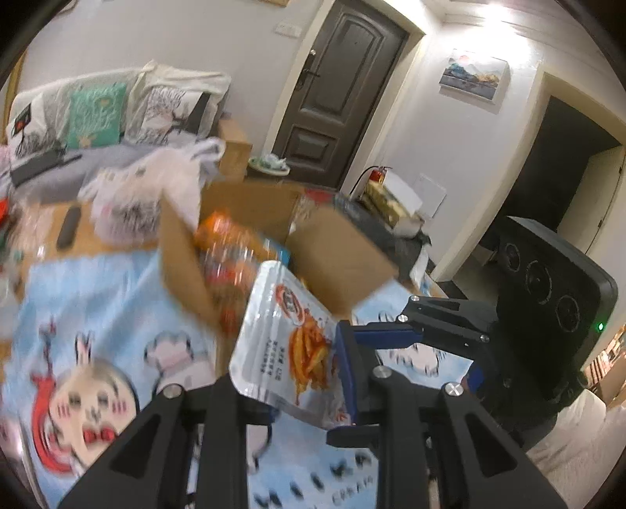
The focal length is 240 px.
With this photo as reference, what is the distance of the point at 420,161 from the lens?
1.77m

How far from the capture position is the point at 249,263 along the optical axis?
0.25 metres

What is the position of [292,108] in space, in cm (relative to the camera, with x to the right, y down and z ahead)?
(-17.2, -131.6, 170.3)

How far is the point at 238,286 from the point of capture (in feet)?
0.81

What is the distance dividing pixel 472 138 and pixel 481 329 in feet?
6.22

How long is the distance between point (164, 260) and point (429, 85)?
2.41 m

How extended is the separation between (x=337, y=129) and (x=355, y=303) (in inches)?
86.65

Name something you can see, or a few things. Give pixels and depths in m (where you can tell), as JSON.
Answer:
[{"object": "open cardboard box", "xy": [235, 251], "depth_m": 0.241}, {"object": "blue cartoon tablecloth", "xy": [98, 313]}, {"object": "remote", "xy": [69, 227]}, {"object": "white plastic bag", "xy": [149, 196], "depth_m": 0.297}]

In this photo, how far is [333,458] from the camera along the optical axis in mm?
218

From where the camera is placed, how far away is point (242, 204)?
0.28 meters

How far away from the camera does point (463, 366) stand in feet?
1.36

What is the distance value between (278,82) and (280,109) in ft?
0.72

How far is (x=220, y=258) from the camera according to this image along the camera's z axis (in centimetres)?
23.4

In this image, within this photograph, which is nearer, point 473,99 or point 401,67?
point 473,99

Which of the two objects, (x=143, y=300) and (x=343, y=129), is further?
(x=343, y=129)

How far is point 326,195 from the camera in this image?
2348 mm

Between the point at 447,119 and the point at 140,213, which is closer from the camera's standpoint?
the point at 140,213

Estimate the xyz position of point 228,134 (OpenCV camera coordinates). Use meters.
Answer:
(-0.398, -0.620, 0.970)
